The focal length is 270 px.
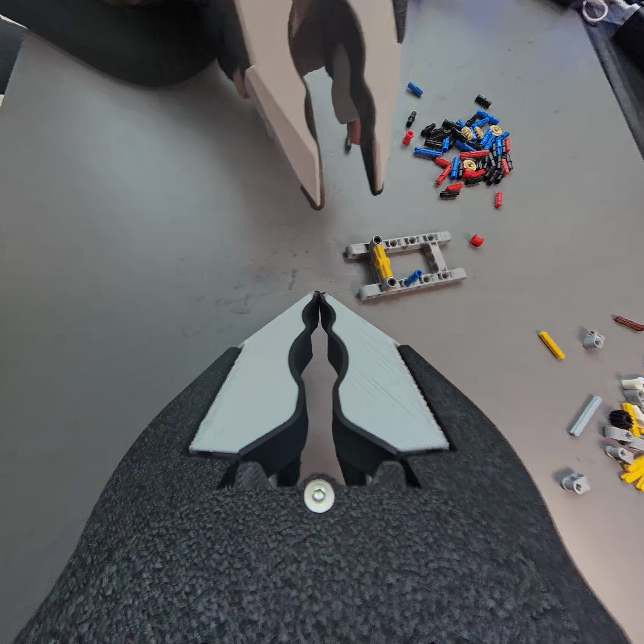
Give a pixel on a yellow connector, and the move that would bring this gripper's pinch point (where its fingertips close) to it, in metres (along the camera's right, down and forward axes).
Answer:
(380, 261), offset (0.040, -0.027, 0.033)

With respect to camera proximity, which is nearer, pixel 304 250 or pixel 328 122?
pixel 304 250

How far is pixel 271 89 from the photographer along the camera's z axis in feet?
0.397

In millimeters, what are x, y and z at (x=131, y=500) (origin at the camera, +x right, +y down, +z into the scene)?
(-38, 36, 54)

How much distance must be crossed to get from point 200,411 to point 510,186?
0.308 metres

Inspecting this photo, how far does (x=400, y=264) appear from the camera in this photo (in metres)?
0.205

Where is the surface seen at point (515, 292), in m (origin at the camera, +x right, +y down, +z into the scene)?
(0.155, -0.024, 0.217)

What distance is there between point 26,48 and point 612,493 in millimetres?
520

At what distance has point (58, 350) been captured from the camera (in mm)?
149

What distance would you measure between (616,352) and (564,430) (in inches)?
3.49

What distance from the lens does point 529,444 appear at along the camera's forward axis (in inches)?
7.24

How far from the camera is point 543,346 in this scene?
0.207 meters

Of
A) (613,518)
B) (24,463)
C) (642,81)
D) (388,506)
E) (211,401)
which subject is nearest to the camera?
(388,506)

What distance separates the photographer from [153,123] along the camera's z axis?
0.199 meters

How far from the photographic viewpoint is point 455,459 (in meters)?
0.062

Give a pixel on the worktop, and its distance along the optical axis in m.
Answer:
[139, 209], 0.179 m

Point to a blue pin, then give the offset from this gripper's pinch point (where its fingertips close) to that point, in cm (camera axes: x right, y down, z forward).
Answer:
[413,277], offset (6.2, -1.6, 3.1)

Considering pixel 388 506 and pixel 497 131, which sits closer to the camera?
pixel 388 506

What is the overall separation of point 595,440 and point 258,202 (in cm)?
29.7

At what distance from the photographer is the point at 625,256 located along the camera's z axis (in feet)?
0.821
